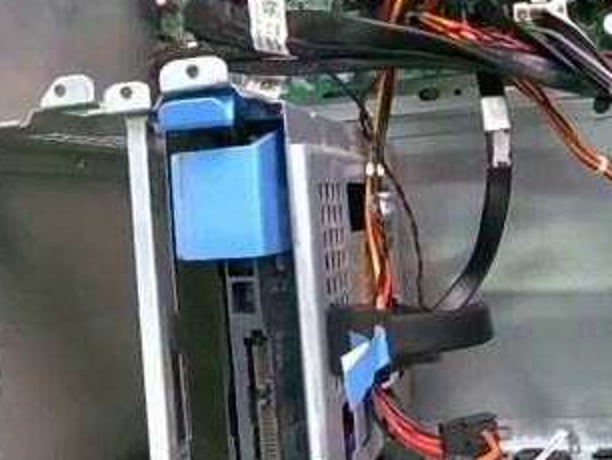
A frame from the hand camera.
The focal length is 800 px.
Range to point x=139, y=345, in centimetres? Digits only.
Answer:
31.5
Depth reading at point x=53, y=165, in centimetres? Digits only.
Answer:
26.9
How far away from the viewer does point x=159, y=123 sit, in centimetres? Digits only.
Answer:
18.8
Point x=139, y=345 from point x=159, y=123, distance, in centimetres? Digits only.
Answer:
14.8
